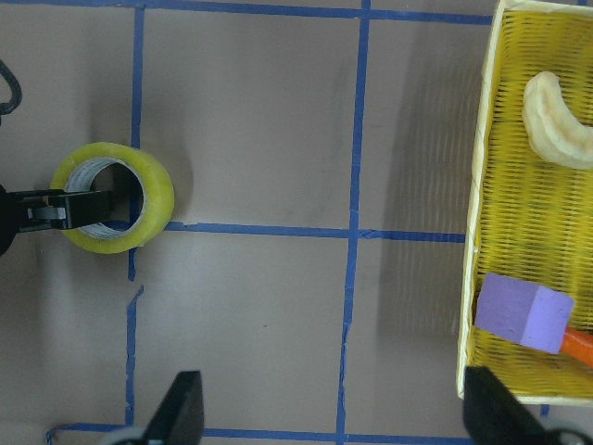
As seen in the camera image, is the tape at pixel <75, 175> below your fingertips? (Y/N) N
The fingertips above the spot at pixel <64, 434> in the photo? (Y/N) Y
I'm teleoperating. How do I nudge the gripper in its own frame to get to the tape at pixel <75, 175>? 0.237 metres to the left, 0.077 metres up, 0.275 metres forward
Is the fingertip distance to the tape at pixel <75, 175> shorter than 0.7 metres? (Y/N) Y
